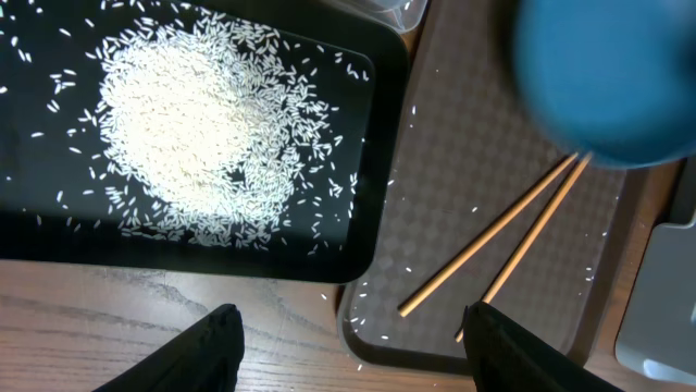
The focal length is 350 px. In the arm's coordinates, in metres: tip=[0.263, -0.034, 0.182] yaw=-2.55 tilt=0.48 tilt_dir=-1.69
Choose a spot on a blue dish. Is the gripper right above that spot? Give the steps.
Blue dish: at (605, 52)
Where the gripper would land: (270, 217)
Offset right in the picture ≈ 0.303 m
Offset up in the picture ≈ 0.147 m
Picture right, in the arm's axes = (cos(yaw), sin(yaw)) = (cos(-2.55), sin(-2.55)) = (-0.830, -0.558)
Picture up, in the arm's axes = (-sin(yaw), cos(yaw)) = (0.558, -0.830)
Move = offset right × picture right + offset up × picture up = 0.303 × (-0.830, -0.558) + 0.147 × (0.558, -0.830) = (-0.169, -0.291) m
New position = tip + move = (0.263, -0.034) + (-0.169, -0.291) = (0.094, -0.325) m
Distance to move = √((-0.169)² + (-0.291)²) = 0.337 m
Lined up (within 0.02 m)? 0.337 ≥ 0.02, so no
